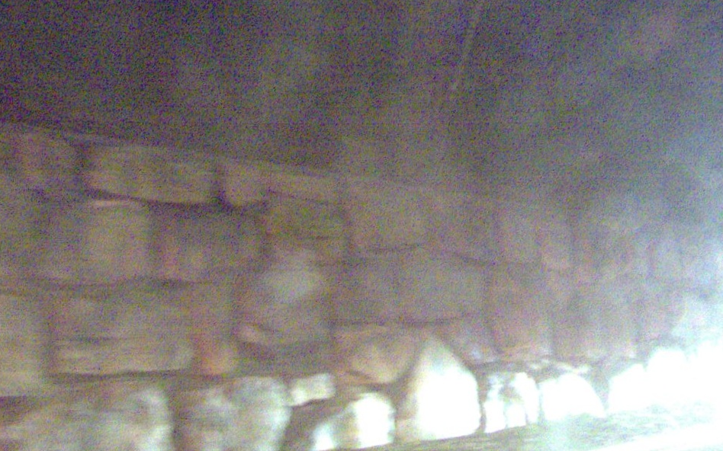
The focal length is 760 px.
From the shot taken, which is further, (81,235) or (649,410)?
(649,410)

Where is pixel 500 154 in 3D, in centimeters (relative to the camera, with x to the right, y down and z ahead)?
(270, -132, 1492)

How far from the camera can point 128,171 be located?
18.8 feet

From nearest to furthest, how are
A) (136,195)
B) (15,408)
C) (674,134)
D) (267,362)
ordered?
(15,408)
(136,195)
(267,362)
(674,134)

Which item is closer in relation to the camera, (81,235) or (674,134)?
(81,235)

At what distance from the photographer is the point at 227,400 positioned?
19.3 ft

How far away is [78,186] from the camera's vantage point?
5565mm

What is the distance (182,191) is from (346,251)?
5.78ft

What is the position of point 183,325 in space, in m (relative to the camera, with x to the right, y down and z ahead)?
(-1.38, 0.75, 5.81)

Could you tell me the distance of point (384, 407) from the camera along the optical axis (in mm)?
6975

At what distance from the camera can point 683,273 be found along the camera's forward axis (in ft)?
37.0

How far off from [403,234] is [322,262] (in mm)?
1019

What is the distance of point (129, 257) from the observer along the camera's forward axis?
18.4 ft

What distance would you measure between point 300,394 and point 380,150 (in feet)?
23.5

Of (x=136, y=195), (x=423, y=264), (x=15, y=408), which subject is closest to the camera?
(x=15, y=408)

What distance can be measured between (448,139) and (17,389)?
10378mm

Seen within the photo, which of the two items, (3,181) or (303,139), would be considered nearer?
(3,181)

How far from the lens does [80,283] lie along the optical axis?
5.41 meters

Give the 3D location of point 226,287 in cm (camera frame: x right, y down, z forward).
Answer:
(-111, 49, 613)

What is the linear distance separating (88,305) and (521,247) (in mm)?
5095

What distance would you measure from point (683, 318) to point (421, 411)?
18.4 feet

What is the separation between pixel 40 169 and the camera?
5.35m

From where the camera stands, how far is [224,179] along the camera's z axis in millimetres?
6363
